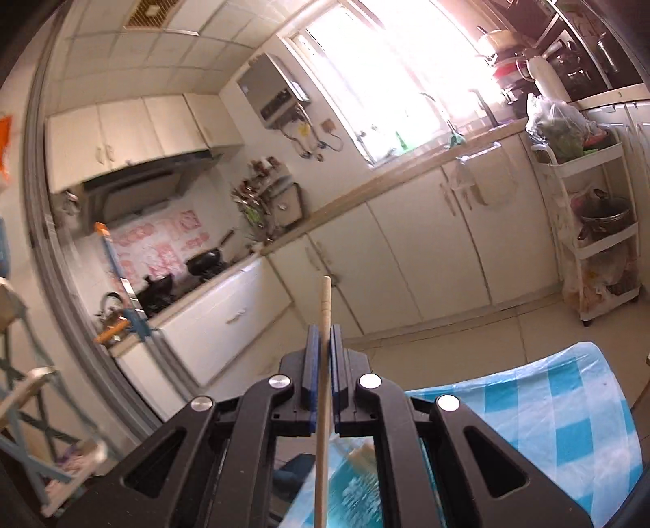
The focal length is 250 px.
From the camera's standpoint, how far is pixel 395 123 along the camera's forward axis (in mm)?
1341

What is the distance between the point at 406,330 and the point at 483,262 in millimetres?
560

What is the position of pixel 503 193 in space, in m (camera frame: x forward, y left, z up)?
(0.678, -0.627, 0.274)

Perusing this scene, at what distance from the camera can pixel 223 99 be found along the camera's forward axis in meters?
1.705

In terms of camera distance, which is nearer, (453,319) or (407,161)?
(453,319)

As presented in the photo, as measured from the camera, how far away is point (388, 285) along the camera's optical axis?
3.936 ft

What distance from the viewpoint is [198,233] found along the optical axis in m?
1.770

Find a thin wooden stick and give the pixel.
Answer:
[325, 300]

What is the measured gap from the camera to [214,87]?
1581mm

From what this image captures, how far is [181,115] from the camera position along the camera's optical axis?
137.6cm

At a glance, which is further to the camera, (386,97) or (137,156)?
(386,97)

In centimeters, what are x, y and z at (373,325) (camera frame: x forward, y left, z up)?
(135.7, -26.9, -30.0)

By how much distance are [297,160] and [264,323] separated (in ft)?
3.802

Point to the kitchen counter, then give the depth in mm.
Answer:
(366,190), 1047 mm

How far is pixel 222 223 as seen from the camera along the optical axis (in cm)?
195.8

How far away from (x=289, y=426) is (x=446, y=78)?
1.732 meters

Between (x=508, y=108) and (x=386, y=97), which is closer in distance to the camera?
(x=508, y=108)

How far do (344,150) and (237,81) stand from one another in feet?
3.334

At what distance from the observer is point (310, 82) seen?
1374mm
